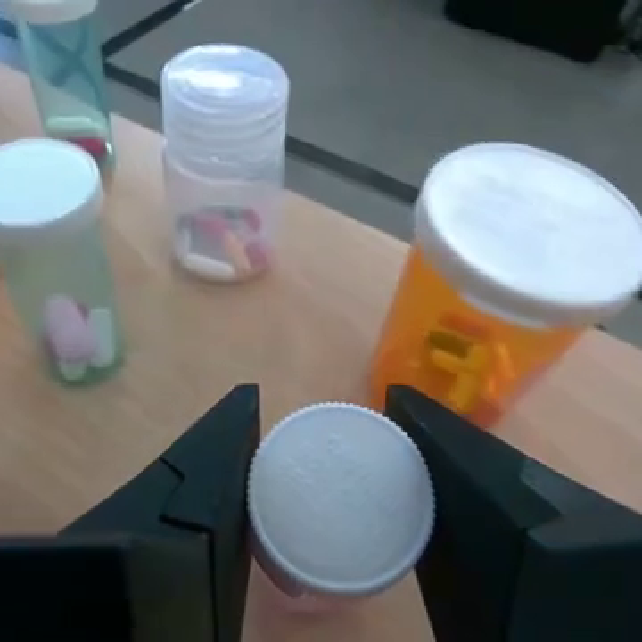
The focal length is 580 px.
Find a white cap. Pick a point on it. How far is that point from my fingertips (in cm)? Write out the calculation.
Where the fingertips would meet: at (339, 420), depth ≈ 10.9 cm
White cap: at (337, 491), depth ≈ 7.7 cm
Ahead = object depth − fingertip depth = 7.7 − 10.9 = -3.2 cm
Right of the fingertips ≈ -0.3 cm
Down from the fingertips ≈ 0.4 cm
Total distance = √(ahead² + right² + down²) = √((-3.2)² + (-0.3)² + 0.4²) = 3.2 cm
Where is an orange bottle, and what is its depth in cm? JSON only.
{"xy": [510, 293], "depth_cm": 10.3}
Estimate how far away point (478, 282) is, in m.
0.10
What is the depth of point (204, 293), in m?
0.18
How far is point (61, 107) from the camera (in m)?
0.19
